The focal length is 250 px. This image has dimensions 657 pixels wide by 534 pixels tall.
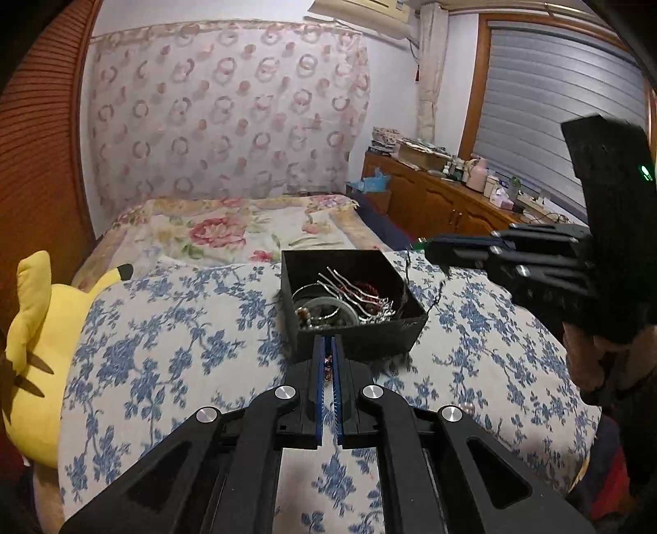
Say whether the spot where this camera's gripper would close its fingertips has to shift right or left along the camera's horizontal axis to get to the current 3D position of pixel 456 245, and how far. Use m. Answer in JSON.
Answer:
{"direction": "right", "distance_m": 0.080}

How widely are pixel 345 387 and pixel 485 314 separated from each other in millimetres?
349

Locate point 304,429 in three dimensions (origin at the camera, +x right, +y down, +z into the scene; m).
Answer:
(-0.007, 0.046, 0.068)

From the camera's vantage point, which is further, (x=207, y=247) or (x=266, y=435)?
(x=207, y=247)

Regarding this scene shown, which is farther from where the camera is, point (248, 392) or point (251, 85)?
point (251, 85)

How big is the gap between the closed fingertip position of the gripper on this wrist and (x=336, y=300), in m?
0.141

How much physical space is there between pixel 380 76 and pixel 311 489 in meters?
2.553

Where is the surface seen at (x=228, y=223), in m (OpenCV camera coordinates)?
(-0.452, -0.256, 1.072)

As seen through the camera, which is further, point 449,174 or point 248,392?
point 449,174

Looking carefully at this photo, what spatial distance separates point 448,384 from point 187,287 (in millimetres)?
337

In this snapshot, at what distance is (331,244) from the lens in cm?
102.5

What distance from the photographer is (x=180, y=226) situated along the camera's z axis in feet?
3.261

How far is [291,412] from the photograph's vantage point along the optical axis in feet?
0.244

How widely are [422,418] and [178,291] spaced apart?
0.318 m

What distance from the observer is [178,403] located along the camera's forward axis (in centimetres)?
17.4

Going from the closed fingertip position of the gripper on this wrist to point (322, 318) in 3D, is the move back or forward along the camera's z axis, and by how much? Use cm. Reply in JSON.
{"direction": "forward", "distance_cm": 13.5}

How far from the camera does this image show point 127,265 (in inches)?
19.76

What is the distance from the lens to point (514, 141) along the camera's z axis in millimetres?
1248

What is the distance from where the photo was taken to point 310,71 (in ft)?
4.876

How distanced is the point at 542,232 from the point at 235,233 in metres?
1.042

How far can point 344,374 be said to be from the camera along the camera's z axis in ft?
0.296

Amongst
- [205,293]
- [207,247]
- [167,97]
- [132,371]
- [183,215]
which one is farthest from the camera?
[167,97]

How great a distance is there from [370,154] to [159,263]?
1.986 m

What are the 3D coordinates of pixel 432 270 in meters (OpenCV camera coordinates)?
(0.185, -0.015, 0.420)

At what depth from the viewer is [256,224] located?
43.01 inches

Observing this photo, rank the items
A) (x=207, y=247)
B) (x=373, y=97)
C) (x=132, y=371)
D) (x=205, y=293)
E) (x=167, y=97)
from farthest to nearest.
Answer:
(x=373, y=97)
(x=167, y=97)
(x=207, y=247)
(x=205, y=293)
(x=132, y=371)

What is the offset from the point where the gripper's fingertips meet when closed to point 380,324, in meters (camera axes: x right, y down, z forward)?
(0.046, 0.005, 0.084)
